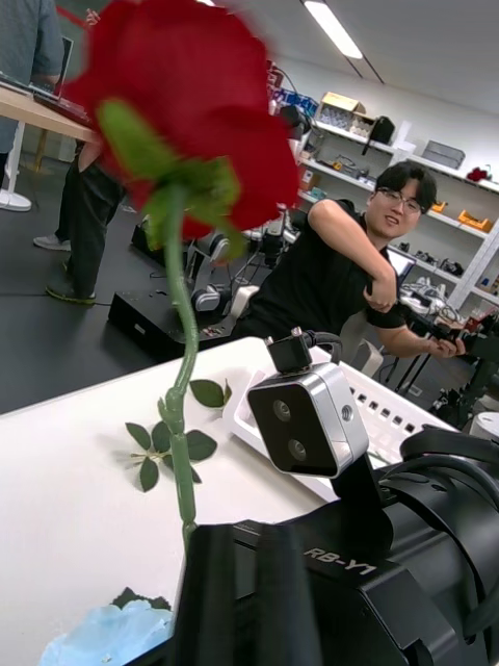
> How far is pixel <64, 155> from me, looking through this camera?
4.63 metres
> What's the distance to pixel <201, 315> from the camera position?
2.51 metres
> Compare the depth of pixel <430, 66> and pixel <63, 221>. Which is farther?
pixel <430, 66>
> distance from camera to pixel <327, 297>?
1.42 metres
> Estimate, in the real 3D scene, the distance from pixel <265, 466> to pixel <327, 297>.
0.92 metres
